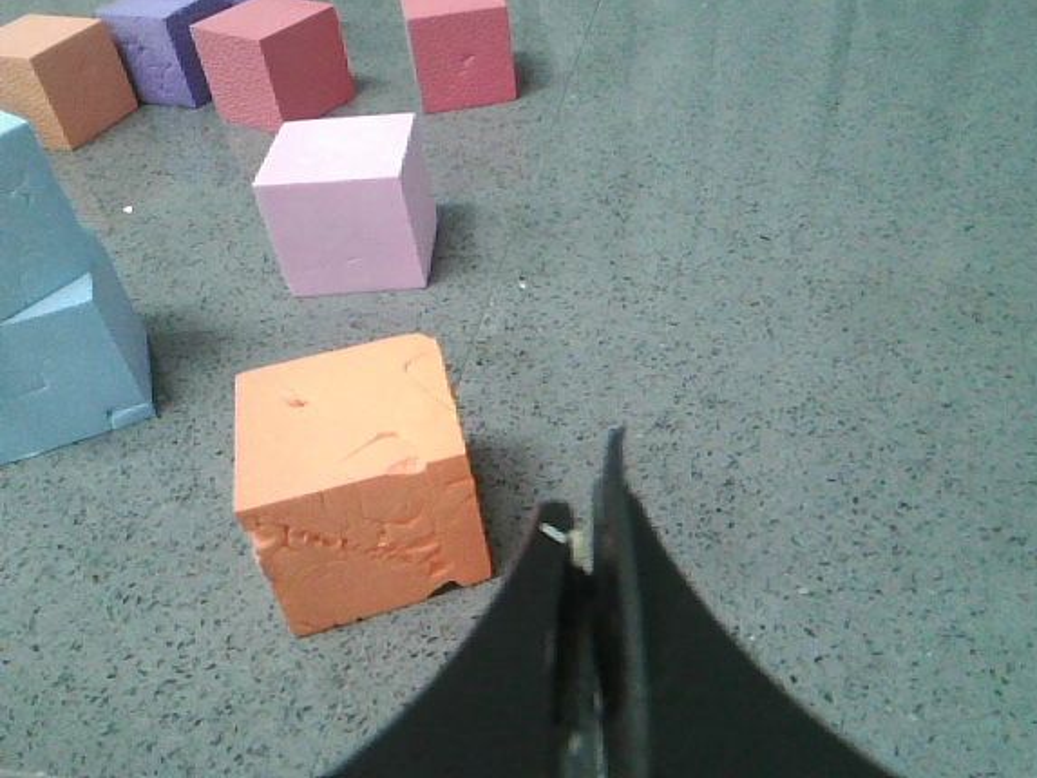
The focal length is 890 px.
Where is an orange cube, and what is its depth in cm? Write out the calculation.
Location: (62, 71)
Opposite edges: (68, 17), (68, 147)
Apparent size = 147 − 17 = 130 px
True size ≈ 8.1 cm
Depth = focal length × true size ÷ apparent size = 890 × 8.1 ÷ 130 = 55.5 cm
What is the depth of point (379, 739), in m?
0.07
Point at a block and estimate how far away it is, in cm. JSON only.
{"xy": [355, 502], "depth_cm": 24.7}
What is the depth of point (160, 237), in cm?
46.4
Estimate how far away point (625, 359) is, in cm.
36.4
